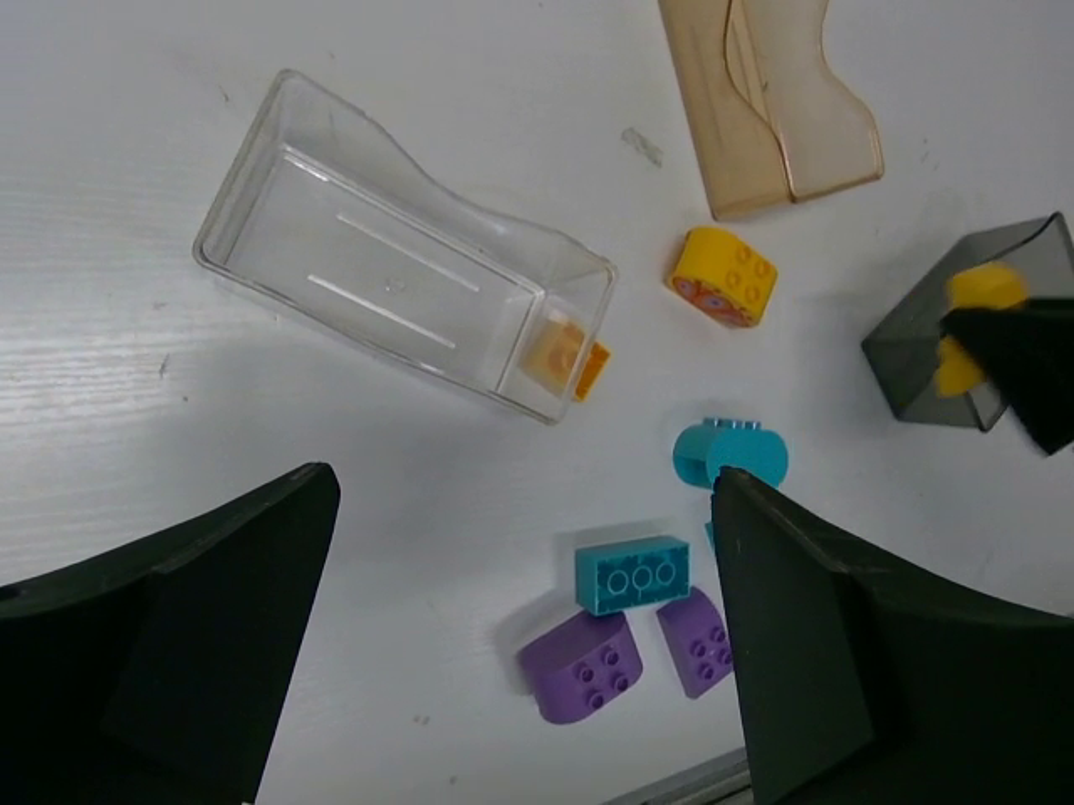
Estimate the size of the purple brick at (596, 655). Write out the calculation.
True size ≈ 6.0 cm
Endpoints: (533, 695), (632, 634)
Size in pixels = √((632 - 533)² + (695 - 634)²) = 116 px
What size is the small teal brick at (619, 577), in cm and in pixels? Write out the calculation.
True size ≈ 6.7 cm
Endpoints: (576, 584), (689, 566)
Size in pixels = √((689 - 576)² + (584 - 566)²) = 114 px
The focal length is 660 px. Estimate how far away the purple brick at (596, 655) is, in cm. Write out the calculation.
Distance from the camera = focal length × true size / size in pixels = 660 × 6.0 / 116 = 34.1 cm
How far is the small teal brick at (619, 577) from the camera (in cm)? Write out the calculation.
Distance from the camera = focal length × true size / size in pixels = 660 × 6.7 / 114 = 38.8 cm
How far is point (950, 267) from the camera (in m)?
0.484
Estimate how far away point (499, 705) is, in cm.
35.6
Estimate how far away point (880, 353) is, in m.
0.460
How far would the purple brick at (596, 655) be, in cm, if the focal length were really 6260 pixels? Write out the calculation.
Distance from the camera = focal length × true size / size in pixels = 6260 × 6.0 / 116 = 323.8 cm
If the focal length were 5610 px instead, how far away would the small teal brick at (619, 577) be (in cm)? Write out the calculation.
Distance from the camera = focal length × true size / size in pixels = 5610 × 6.7 / 114 = 329.7 cm
